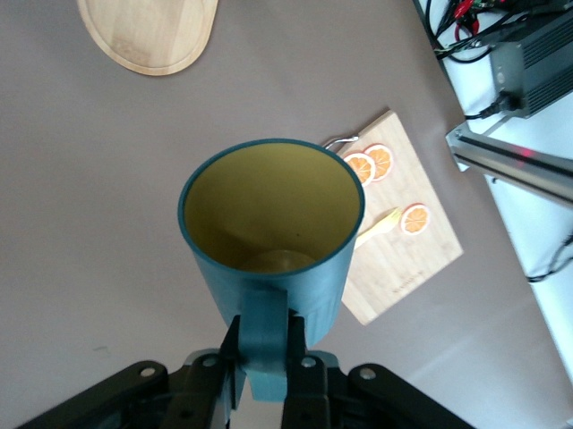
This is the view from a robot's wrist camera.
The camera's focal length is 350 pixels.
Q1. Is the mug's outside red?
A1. No, it's blue.

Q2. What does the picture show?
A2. A black gripper holds a mug by its handle above a grey surface with wooden boards and citrus slices, with electronics and cables off to the side.

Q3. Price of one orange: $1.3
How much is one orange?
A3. $1.3

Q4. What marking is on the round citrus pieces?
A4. They show orange segments radiating from the center inside a pale ring.

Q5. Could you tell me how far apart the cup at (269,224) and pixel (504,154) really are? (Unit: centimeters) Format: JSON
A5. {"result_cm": 42.2}

